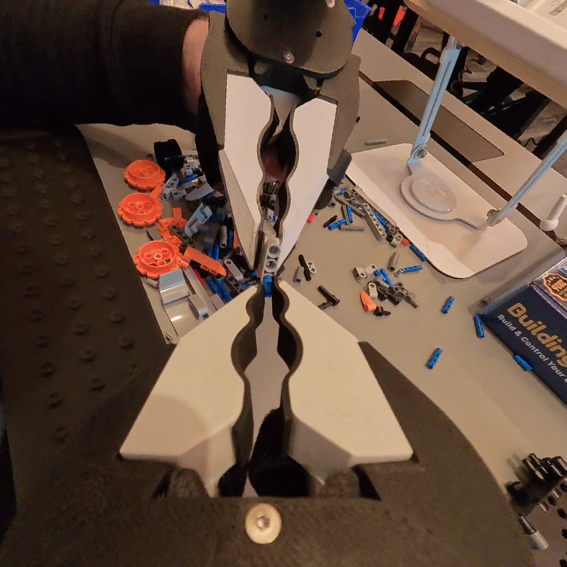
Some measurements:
- Work out how far the spot at pixel [557, 96] is from the camera's viewpoint. Reply in plain English.
- 26.3 centimeters.
- What's the range from the camera to the spot at pixel [529, 78]? Reply in plain English.
- Its depth is about 27.5 centimeters.
- So how much further back is the spot at pixel [520, 305] than the spot at pixel [398, 445], then? Reply in plain English.
- Approximately 21.4 centimeters.
- depth from camera for the spot at pixel [77, 343]
Reply in plain English.
- Its depth is about 19.3 centimeters.
- Estimate the camera's range to the spot at pixel [12, 326]. Reply in plain English.
- Maybe 19.0 centimeters.
- What is the distance between the camera and the spot at pixel [300, 174]? Reply in plain English.
- I'd estimate 17.9 centimeters.
- I'm wondering how far the spot at pixel [520, 305] is from the spot at pixel [300, 174]. Reply in plain English.
- About 23.5 centimeters apart.
- The spot at pixel [529, 78] to the spot at pixel [398, 445], how far? Reply in plain English.
- approx 33.6 centimeters
